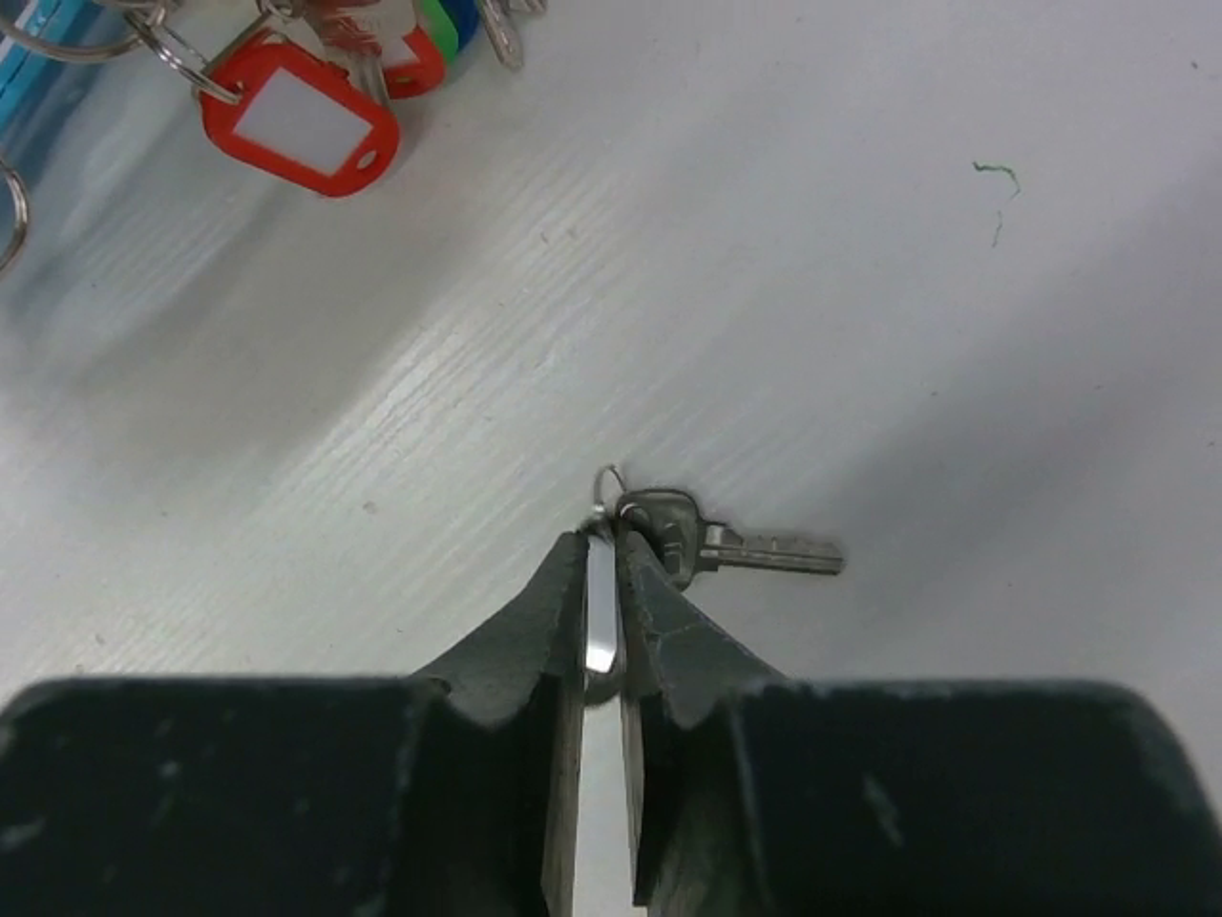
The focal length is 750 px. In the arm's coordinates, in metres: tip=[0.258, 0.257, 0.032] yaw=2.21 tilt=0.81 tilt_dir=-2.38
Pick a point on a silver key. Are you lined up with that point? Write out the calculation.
Silver key: pixel (760, 549)
Spot straight below the gripper: (613, 527)
Offset right in the picture ≈ 0.034 m
Offset up in the picture ≈ -0.005 m
Picture right, in the arm's axes = (cos(yaw), sin(yaw)) = (cos(2.21), sin(2.21)) = (-0.597, 0.803)
Picture up, in the arm's axes = (-sin(yaw), cos(yaw)) = (-0.803, -0.597)
Move = offset right · picture right + offset up · picture up = 0.034 · (-0.597, 0.803) + (-0.005) · (-0.803, -0.597) = (-0.016, 0.030) m
New position = tip + move = (0.258, 0.257) + (-0.016, 0.030) = (0.242, 0.287) m
Length of the move = √((-0.016)² + 0.030²) = 0.034 m
Lined up (within 0.02 m)? 0.034 ≥ 0.02, so no
